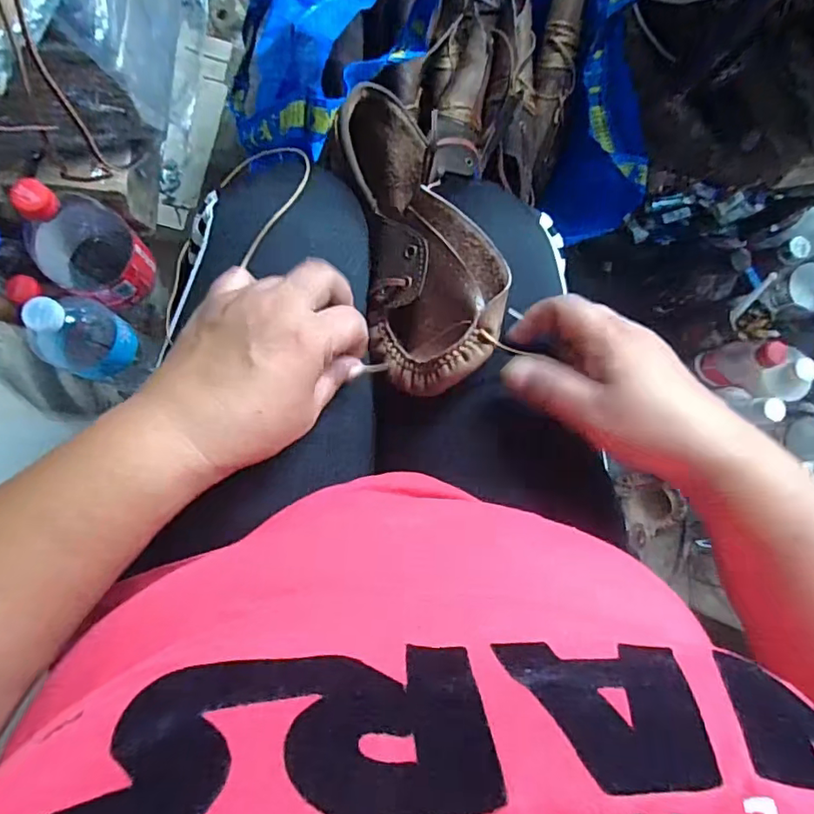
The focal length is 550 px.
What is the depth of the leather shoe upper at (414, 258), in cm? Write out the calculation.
Edge pixels: (371, 83), (430, 398)
Real size ~ 21.8 cm
Apparent size = sqrt((430 - 371)**2 + (398 - 83)**2) = 320 px
Depth = focal length * real size / apparent size = 550 * 21.8 / 320 = 37.5 cm
